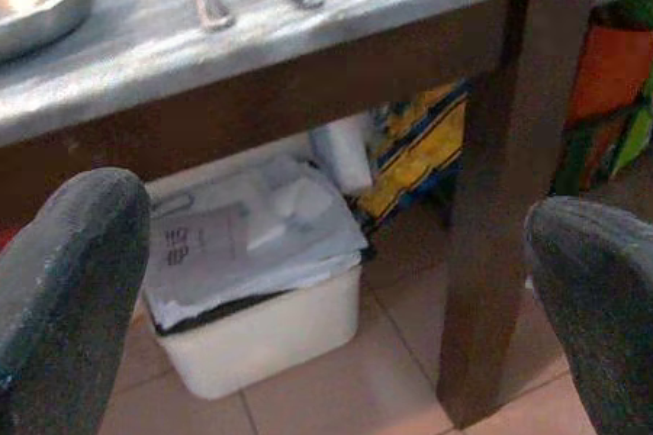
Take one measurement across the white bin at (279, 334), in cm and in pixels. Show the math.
True size ≈ 28.3 cm
Edge pixels: (178, 371), (357, 306)
Size in pixels = sqrt((357 - 178)^2 + (371 - 306)^2) = 190 px
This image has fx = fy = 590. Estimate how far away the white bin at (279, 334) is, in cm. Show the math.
Depth = focal length * true size / size in pixels = 590 * 28.3 / 190 = 87.9 cm
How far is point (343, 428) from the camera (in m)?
0.883
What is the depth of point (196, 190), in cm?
92.3
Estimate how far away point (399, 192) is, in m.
0.974
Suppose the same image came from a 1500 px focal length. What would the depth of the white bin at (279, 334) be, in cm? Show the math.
Depth = focal length * true size / size in pixels = 1500 * 28.3 / 190 = 223.4 cm
